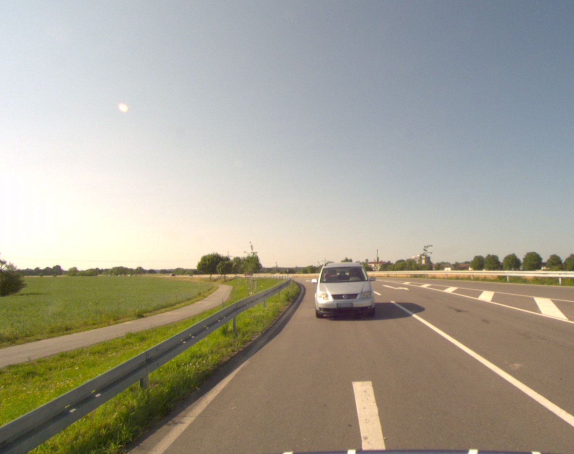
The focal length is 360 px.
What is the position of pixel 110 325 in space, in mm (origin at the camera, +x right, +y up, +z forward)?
(-9109, -5353, 20791)

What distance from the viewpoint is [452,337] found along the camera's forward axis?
23.6 ft

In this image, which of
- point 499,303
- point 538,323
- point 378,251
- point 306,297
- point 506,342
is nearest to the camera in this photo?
point 506,342

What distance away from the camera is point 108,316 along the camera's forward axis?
23.4m

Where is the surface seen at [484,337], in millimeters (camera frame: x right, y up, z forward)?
(4277, -2336, 6926)

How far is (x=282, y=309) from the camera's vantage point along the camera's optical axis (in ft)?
45.2

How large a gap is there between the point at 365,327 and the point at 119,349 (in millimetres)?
8803

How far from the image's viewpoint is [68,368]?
10364 mm

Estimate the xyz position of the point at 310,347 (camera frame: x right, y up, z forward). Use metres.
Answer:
(0.54, -2.50, 7.30)

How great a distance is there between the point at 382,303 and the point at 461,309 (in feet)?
11.4

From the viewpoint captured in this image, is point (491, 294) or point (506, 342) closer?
point (506, 342)

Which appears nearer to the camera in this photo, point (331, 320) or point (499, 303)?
point (331, 320)

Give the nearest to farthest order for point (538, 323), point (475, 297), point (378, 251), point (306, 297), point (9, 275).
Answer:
point (538, 323) < point (475, 297) < point (306, 297) < point (378, 251) < point (9, 275)

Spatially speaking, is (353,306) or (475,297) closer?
(353,306)

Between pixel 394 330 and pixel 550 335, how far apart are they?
11.3 ft

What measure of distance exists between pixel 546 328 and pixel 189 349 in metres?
7.76

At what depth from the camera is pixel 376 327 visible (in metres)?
8.99

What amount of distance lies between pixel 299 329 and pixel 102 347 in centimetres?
727

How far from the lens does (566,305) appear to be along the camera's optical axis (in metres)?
10.6

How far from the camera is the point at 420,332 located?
7869 mm

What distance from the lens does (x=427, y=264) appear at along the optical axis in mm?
43716

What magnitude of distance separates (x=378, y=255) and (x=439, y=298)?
45.4m

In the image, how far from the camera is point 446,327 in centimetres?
829
